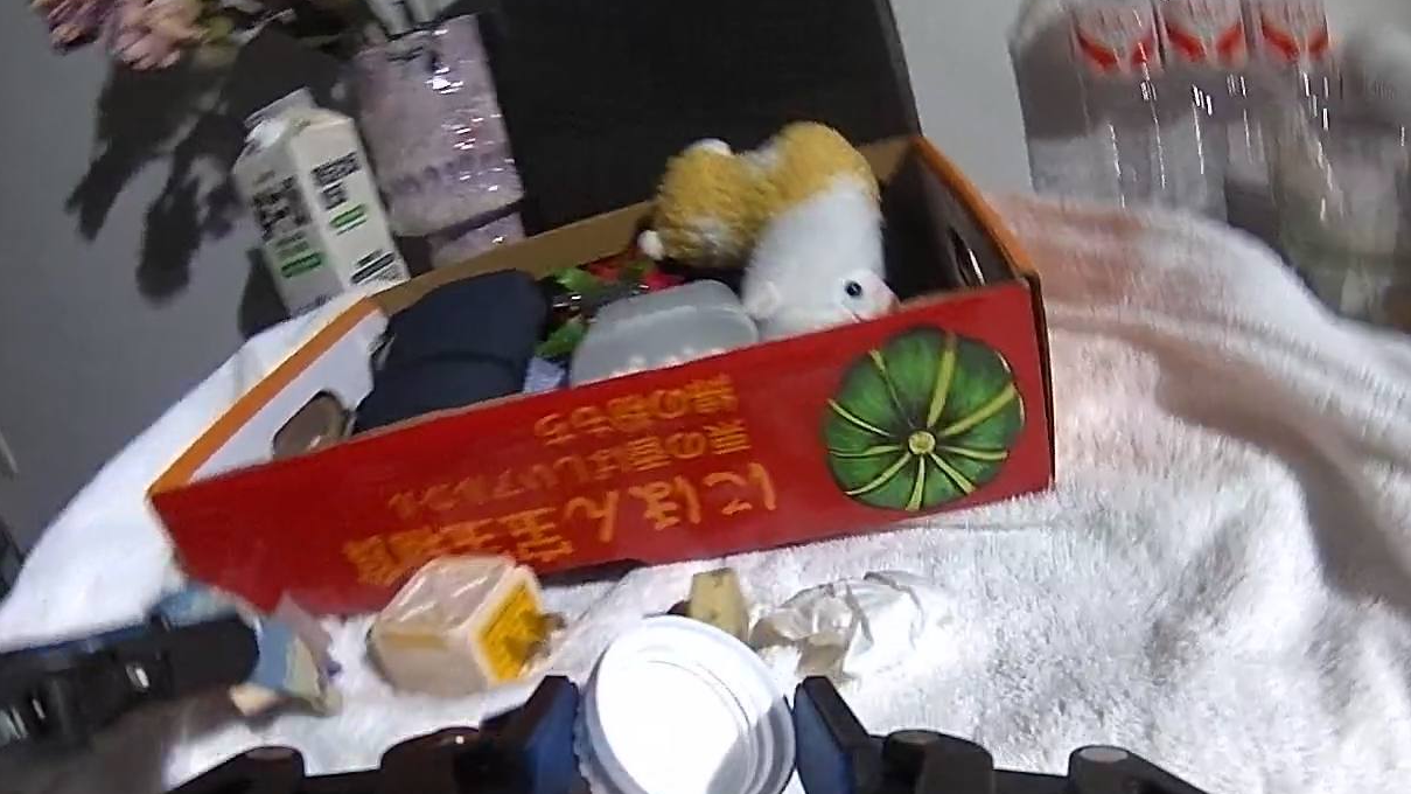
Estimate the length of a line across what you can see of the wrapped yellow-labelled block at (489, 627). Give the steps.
Real span: about 5.9 cm
Opposite edges: (369, 627), (557, 627)
Span in the image = 557 - 369 = 188 px
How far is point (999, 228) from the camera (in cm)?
24.7
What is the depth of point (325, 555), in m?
0.29
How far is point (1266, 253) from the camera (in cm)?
26.1
